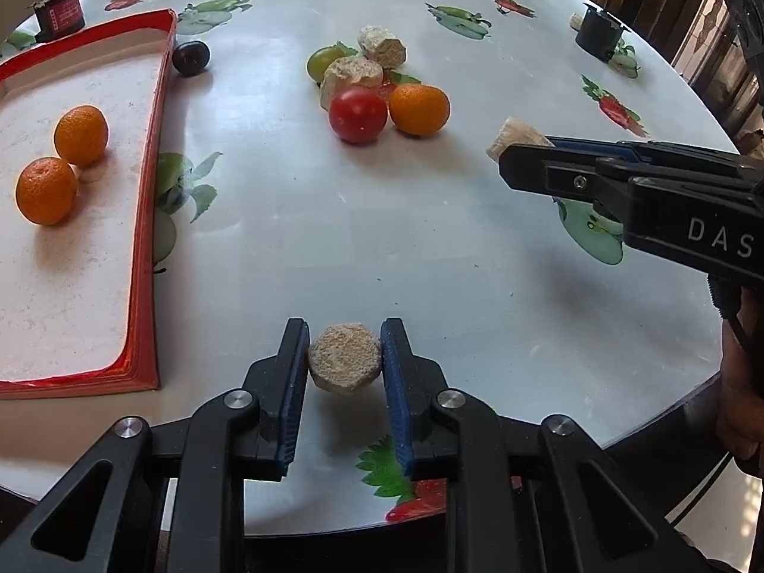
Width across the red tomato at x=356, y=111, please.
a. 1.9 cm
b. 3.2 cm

b

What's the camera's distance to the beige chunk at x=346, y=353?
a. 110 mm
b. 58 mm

a

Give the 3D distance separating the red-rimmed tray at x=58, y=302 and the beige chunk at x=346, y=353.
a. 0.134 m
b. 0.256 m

a

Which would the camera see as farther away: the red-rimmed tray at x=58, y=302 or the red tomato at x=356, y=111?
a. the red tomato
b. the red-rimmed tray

a

